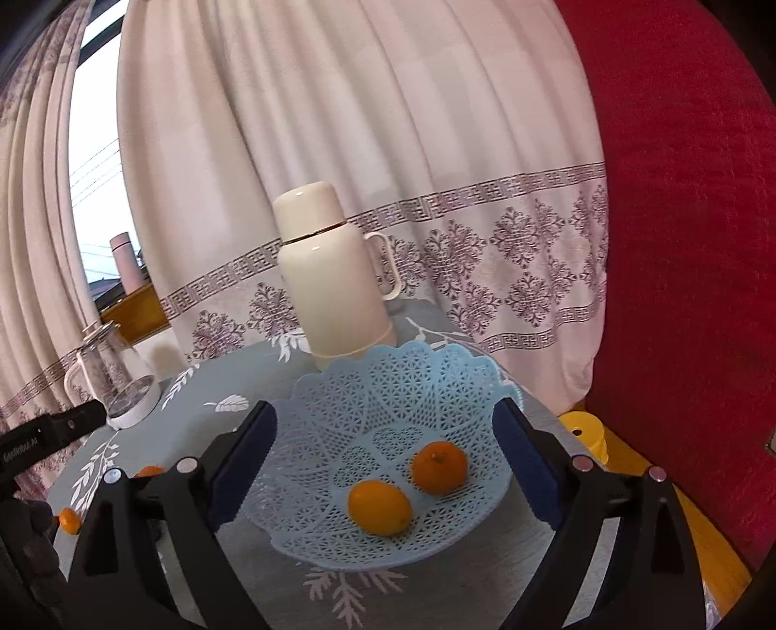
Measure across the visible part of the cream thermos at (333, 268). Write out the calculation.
Physical size ≈ 11.6 cm
Edge pixels: (283, 279), (372, 261)
Size in the image = √((372 − 283)² + (279 − 261)²) = 91 px
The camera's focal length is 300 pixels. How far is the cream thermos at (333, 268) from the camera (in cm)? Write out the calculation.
Depth = focal length × physical size ÷ size in the image = 300 × 11.6 ÷ 91 = 38.2 cm
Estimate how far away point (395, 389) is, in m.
0.29
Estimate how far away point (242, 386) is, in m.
0.42
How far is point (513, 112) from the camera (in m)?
0.55
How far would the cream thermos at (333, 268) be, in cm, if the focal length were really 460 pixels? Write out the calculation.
Depth = focal length × physical size ÷ size in the image = 460 × 11.6 ÷ 91 = 58.6 cm
